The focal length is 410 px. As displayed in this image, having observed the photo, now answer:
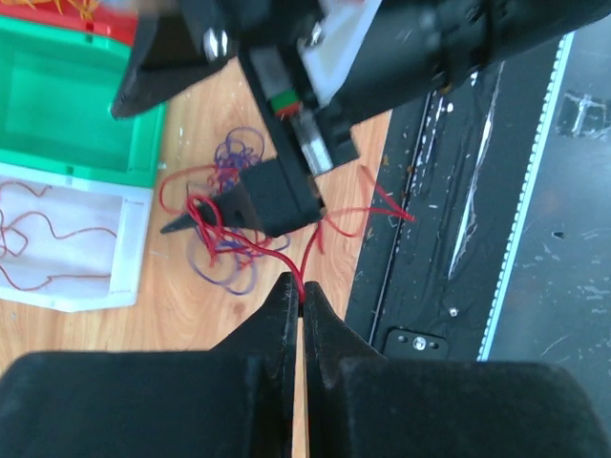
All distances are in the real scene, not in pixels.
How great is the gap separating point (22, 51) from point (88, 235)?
19.2 centimetres

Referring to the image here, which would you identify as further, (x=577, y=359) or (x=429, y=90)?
(x=577, y=359)

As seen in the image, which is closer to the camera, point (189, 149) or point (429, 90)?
point (429, 90)

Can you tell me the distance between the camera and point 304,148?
0.118 metres

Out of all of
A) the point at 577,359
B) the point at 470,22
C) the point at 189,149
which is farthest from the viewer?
the point at 577,359

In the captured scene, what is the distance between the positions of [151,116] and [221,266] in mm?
167

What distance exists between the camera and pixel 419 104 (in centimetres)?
43.9

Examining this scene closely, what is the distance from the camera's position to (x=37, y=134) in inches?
16.73

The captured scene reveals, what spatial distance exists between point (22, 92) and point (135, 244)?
20.1 centimetres

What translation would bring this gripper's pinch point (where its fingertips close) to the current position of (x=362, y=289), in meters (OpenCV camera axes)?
(0.064, 0.047, 0.306)

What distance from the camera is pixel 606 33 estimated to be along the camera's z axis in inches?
16.87

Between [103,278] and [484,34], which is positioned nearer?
[484,34]

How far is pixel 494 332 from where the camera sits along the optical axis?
0.457 m

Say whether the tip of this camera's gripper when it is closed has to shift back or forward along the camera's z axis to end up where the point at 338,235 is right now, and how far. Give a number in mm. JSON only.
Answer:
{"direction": "forward", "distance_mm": 296}

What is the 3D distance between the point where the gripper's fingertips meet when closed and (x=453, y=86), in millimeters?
92

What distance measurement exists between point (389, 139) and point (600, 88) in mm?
227

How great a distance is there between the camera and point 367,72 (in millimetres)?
135

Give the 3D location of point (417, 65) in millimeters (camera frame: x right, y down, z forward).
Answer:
(37, -55, 138)

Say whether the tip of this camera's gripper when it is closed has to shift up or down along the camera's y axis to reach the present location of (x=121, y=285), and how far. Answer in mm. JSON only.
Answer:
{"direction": "down", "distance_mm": 36}

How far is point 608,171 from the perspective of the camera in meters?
0.441

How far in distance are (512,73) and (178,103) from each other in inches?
13.76

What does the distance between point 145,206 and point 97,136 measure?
0.318ft

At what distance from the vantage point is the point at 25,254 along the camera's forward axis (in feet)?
1.428

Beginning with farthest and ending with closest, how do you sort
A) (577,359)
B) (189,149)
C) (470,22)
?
(577,359), (189,149), (470,22)

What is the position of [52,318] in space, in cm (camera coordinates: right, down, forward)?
(-27.9, 9.8, 44.6)

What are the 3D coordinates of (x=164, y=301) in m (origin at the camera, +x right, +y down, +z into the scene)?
(-0.154, 0.079, 0.447)

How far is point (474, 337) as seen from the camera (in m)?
0.455
